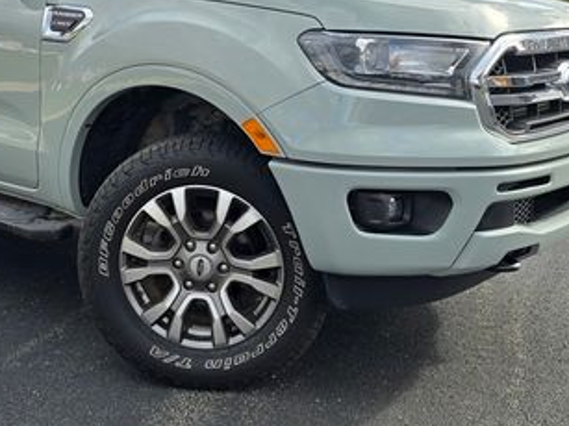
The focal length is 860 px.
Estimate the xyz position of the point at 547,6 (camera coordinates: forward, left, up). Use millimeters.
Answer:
(3173, -948, 752)

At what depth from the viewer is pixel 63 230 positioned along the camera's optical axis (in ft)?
10.8

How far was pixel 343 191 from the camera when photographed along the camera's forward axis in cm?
264

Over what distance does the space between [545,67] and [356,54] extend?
0.71 m

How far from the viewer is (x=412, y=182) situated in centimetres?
260

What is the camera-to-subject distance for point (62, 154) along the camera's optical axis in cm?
323

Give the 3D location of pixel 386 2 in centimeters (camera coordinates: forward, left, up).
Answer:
(266, -32, 65)

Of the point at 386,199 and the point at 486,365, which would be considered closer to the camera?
the point at 386,199

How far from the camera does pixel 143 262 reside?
3.02m

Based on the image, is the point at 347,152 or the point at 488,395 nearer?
the point at 347,152

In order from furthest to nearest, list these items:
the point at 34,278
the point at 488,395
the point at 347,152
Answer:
the point at 34,278 → the point at 488,395 → the point at 347,152

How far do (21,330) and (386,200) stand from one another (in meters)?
1.70

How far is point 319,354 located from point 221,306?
543 mm

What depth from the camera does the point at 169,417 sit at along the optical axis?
2860 millimetres

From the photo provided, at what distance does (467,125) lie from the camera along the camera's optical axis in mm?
2629

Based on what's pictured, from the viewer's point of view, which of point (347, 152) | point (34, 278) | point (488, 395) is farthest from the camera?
point (34, 278)

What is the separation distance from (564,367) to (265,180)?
1351 mm

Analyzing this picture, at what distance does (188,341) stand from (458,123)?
3.92 ft

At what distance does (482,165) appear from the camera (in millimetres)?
2625

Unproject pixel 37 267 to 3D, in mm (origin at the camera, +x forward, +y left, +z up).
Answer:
(4304, 1254, -282)

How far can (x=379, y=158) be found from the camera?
2.59 meters

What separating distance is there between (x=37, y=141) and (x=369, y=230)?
1.41 m

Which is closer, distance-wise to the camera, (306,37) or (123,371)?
(306,37)
